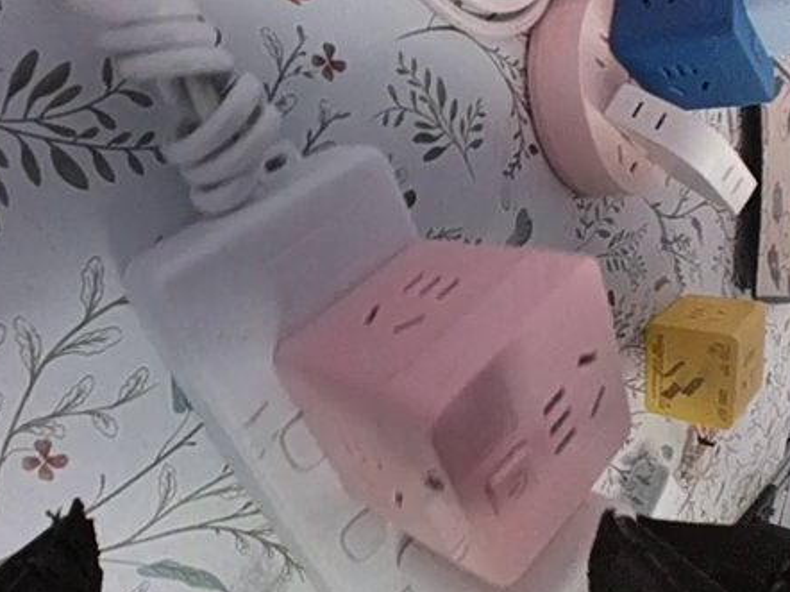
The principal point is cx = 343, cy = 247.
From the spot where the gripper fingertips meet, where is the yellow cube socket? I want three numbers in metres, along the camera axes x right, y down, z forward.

(0.199, -0.001, 0.196)

